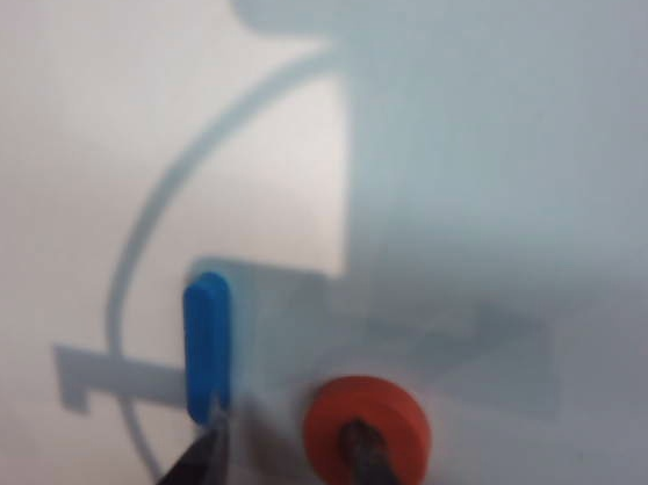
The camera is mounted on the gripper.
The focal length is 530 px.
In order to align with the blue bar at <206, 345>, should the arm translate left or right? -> Left
